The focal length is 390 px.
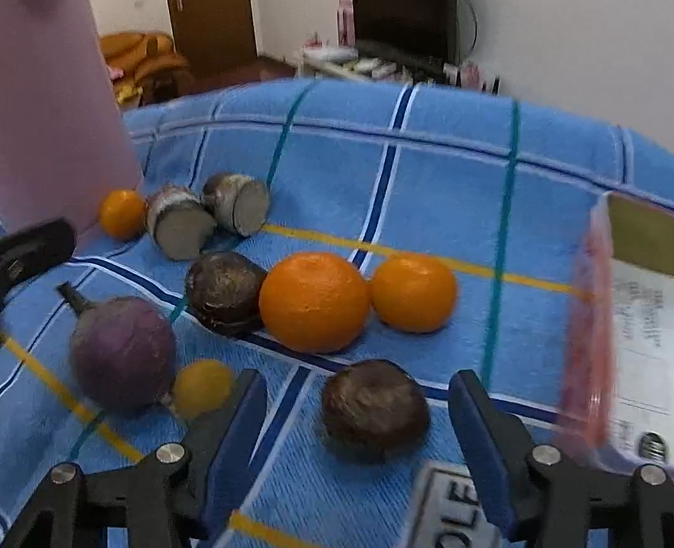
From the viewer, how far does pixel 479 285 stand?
0.195 meters

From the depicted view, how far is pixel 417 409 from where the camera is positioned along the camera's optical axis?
123 millimetres

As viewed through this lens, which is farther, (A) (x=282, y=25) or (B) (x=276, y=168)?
(A) (x=282, y=25)

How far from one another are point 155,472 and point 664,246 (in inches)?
9.97

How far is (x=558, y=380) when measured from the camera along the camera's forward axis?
0.149m

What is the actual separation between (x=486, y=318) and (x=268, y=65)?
4.251m

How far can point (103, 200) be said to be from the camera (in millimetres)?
248

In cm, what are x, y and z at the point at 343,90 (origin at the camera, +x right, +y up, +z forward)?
(0.4, 13.7, 26.6)

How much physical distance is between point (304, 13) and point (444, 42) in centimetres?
184.2

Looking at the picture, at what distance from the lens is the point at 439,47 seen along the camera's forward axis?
140.0 centimetres

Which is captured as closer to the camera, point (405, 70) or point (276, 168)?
point (276, 168)

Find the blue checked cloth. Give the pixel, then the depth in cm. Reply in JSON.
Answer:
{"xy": [414, 171], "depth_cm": 23.4}

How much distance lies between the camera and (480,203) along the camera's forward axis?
22.0 cm

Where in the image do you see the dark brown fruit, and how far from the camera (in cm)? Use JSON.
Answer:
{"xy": [374, 409], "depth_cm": 12.1}

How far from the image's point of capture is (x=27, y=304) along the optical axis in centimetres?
20.5

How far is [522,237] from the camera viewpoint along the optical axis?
0.209 m

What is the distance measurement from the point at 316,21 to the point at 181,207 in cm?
295.3

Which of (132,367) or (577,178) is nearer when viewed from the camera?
(132,367)

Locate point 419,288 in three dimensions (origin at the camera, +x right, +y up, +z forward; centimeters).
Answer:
(3.5, -0.6, 16.4)
